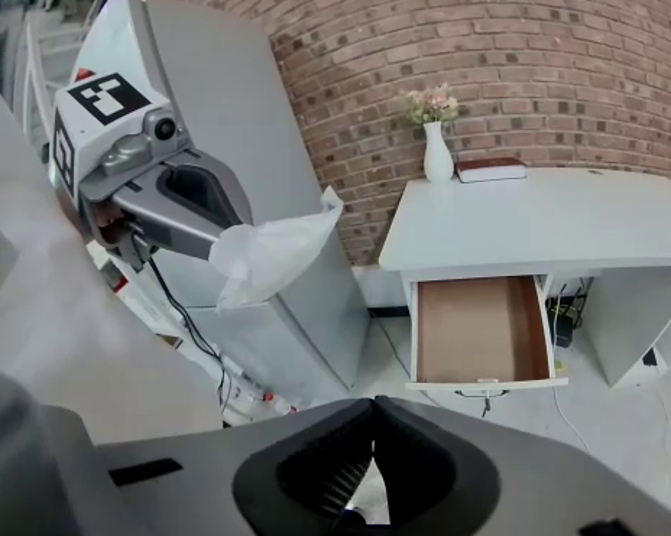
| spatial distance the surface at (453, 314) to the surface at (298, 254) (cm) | 54.1 |
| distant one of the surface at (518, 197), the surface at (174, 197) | surface at (518, 197) |
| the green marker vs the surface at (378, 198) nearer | Not in frame |
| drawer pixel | (480, 328) |
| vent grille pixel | Can't see any vent grille |
